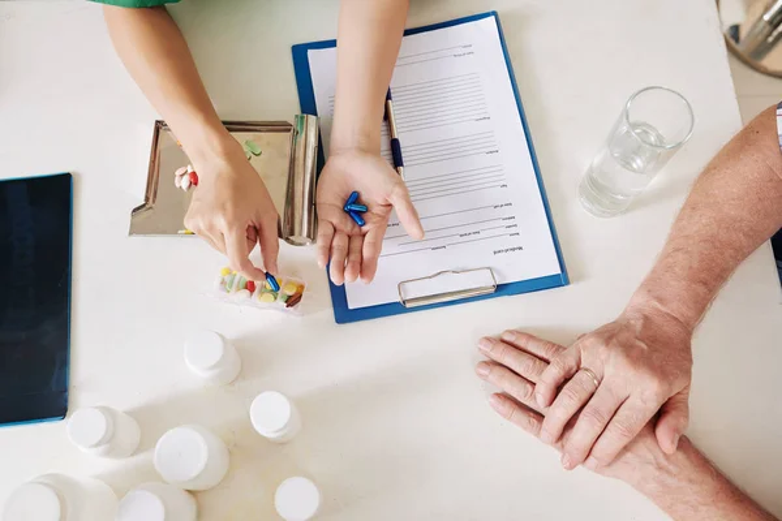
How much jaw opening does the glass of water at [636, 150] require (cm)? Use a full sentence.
Width-wise, the glass of water at [636, 150] comes in at 6.1 cm.
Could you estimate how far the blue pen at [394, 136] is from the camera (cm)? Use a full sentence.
The distance from the camera to the blue pen at [394, 136] is 79.1 cm.
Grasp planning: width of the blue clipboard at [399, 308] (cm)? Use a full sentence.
The breadth of the blue clipboard at [399, 308] is about 24.0 cm.
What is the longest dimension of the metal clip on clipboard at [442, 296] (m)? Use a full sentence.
Based on the photo, the length of the metal clip on clipboard at [442, 296] is estimated at 0.095 m.
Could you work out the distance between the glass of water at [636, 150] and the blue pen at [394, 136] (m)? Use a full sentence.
The glass of water at [636, 150] and the blue pen at [394, 136] are 0.246 m apart.
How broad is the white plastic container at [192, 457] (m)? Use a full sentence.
Measured across, the white plastic container at [192, 457] comes to 0.062 m.
